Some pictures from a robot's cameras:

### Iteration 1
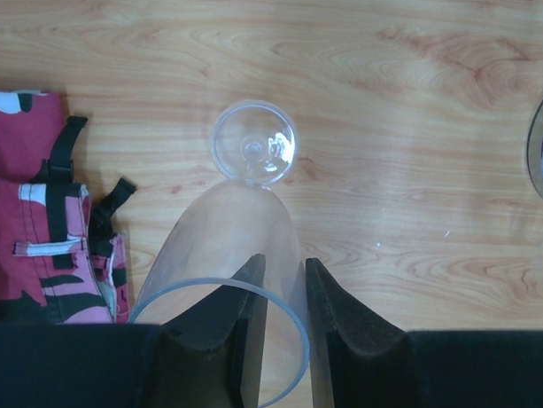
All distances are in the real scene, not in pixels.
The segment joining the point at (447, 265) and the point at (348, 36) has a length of 22 centimetres.

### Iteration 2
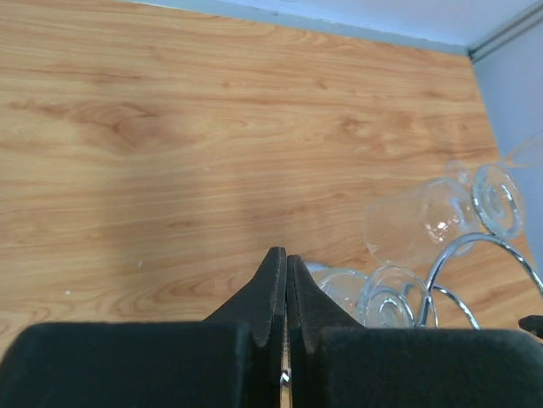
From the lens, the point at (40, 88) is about 37 centimetres away.
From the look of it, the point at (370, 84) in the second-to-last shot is 31 centimetres from the camera.
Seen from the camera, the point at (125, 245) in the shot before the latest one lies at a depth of 34 centimetres.
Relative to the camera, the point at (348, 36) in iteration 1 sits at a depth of 30 centimetres.
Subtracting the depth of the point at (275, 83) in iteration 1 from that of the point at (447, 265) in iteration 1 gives 5 centimetres.
